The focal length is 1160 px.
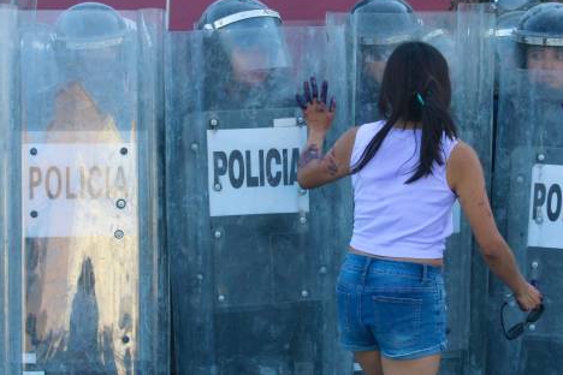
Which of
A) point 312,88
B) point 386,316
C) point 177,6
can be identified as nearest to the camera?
point 386,316

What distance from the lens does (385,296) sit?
3.75m

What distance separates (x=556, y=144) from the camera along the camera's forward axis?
14.9 ft

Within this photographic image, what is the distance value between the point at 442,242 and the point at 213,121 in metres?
1.14

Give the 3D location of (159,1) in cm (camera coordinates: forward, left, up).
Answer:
(975, 102, 155)

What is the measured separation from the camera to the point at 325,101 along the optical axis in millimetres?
4439

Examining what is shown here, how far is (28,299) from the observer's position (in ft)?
14.8

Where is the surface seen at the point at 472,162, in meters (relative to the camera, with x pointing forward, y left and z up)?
(3.82, -0.63, 0.08)

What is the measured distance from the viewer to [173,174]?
14.9 feet

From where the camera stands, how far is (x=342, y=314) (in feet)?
12.7

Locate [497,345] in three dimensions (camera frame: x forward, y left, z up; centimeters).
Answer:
(465, -87, -64)

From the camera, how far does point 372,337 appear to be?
3861 mm

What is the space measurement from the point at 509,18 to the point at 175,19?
4.67m

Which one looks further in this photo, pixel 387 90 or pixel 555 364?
pixel 555 364

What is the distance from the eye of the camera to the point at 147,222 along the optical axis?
4549 millimetres

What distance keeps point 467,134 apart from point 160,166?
4.03ft

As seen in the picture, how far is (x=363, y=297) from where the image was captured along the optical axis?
3797 mm

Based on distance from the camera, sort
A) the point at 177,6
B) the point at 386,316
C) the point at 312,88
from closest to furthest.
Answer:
1. the point at 386,316
2. the point at 312,88
3. the point at 177,6

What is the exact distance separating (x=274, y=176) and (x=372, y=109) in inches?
18.7

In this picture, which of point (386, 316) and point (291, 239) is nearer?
point (386, 316)

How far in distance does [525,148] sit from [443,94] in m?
0.85

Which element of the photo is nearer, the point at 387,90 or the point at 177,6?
the point at 387,90

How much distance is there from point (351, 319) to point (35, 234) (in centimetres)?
137
